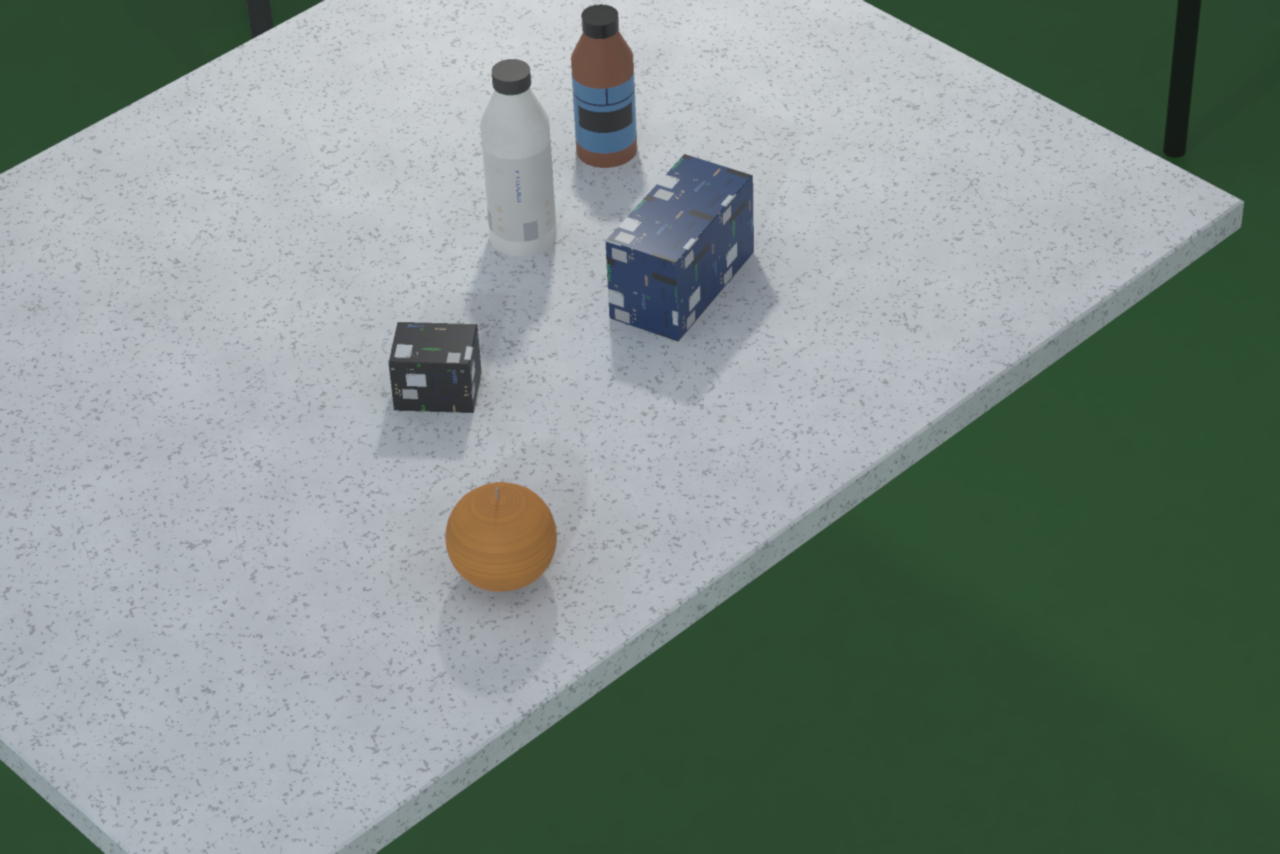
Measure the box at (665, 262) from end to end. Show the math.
Physical span: about 15.1 cm
Edge pixels: (617, 320), (742, 172)
Apparent span = sqrt((742 - 617)^2 + (320 - 172)^2) = 194 px
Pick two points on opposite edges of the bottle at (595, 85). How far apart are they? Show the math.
Physical span: about 5.0 cm
Edge pixels: (572, 87), (634, 84)
Apparent span = sqrt((634 - 572)^2 + (87 - 84)^2) = 62 px
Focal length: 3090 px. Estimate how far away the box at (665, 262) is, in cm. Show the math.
Distance = focal length * physical span / apparent span = 3090 * 15.1 / 194 = 240.5 cm
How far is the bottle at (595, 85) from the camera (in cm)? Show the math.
Distance = focal length * physical span / apparent span = 3090 * 5.0 / 62 = 249.2 cm
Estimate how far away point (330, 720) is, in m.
2.086
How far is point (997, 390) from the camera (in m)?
2.335
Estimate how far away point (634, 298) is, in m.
2.362
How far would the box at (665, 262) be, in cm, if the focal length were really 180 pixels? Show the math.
Distance = focal length * physical span / apparent span = 180 * 15.1 / 194 = 14.0 cm
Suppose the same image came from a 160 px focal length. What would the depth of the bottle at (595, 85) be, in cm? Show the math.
Distance = focal length * physical span / apparent span = 160 * 5.0 / 62 = 12.9 cm
